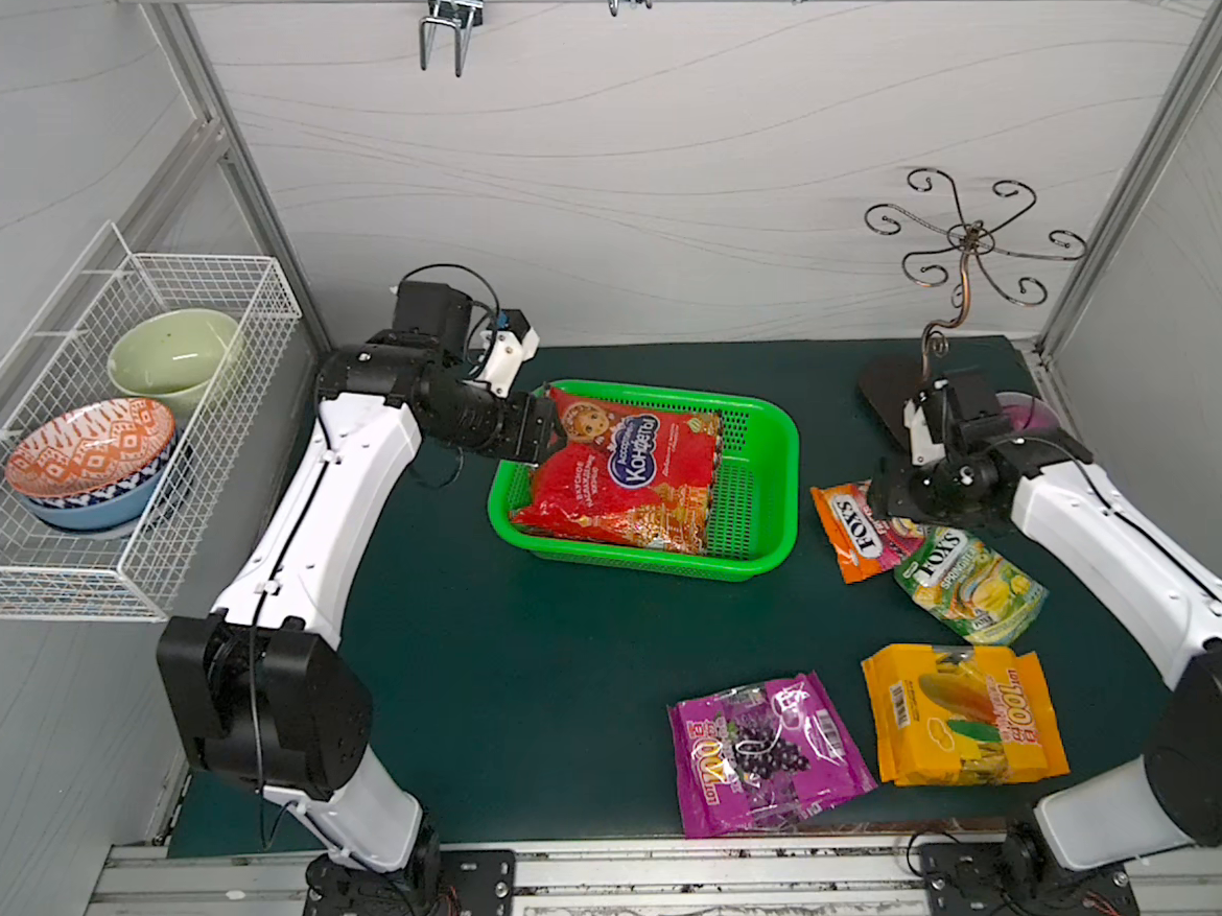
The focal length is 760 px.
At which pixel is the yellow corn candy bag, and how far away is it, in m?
(944, 714), 0.808 m
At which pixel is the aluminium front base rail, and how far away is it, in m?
(202, 891), 0.763 m
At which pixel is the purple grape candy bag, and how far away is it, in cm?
(769, 754), 78.5 cm
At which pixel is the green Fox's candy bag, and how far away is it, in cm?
(970, 586), 93.6 cm
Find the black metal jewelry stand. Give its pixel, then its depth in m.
(970, 241), 0.917 m
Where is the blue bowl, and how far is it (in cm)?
(119, 503), 58.2 cm
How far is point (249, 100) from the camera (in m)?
0.948
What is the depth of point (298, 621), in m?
0.446
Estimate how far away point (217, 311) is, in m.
0.739
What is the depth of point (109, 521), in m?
0.594
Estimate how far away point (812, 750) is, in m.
0.789
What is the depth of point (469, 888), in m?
0.748
